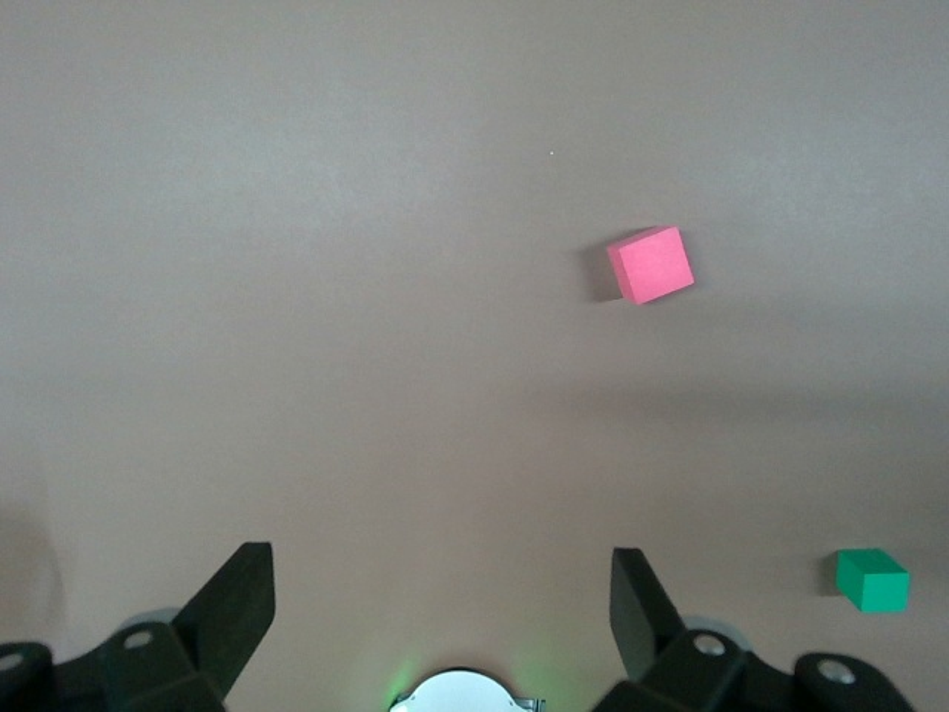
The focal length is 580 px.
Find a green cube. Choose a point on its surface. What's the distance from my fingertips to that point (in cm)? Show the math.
Where the fingertips would meet: at (443, 579), depth: about 16.4 cm
Green cube: at (871, 579), depth: about 63.7 cm
Forward = object depth - fingertip depth = 63.7 - 16.4 = 47.3 cm
Right of the fingertips: about 44.9 cm
Down from the fingertips: about 18.0 cm
Total distance = sqrt(forward^2 + right^2 + down^2) = sqrt(47.3^2 + 44.9^2 + 18.0^2) = 67.7 cm
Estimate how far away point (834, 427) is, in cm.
65.1
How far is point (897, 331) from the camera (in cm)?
62.4
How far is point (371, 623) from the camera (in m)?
0.728
